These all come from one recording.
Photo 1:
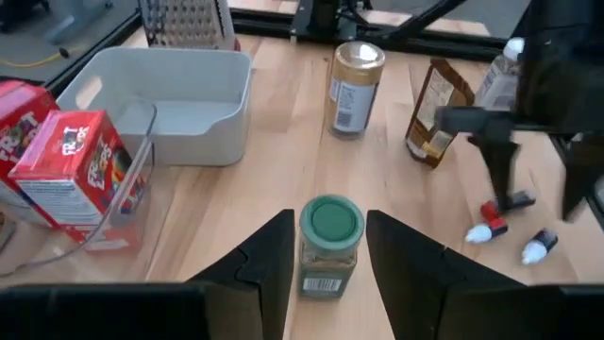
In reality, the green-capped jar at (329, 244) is 39 mm wide.
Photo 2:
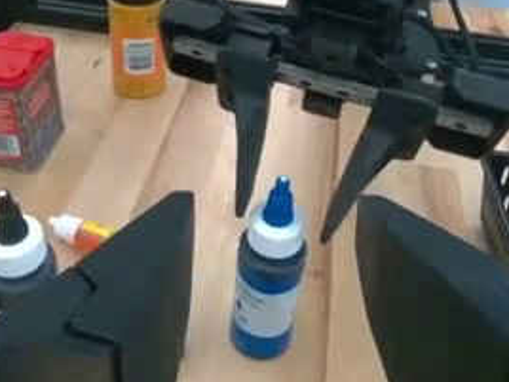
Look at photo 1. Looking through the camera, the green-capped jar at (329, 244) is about 199 mm away.
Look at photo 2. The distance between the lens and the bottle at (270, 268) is 299 mm.
